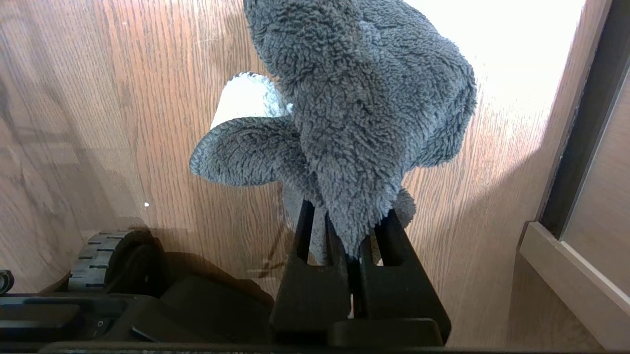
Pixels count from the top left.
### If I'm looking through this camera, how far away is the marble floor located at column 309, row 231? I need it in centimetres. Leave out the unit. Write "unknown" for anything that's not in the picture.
unknown

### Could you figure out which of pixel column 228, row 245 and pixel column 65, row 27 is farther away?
pixel column 228, row 245

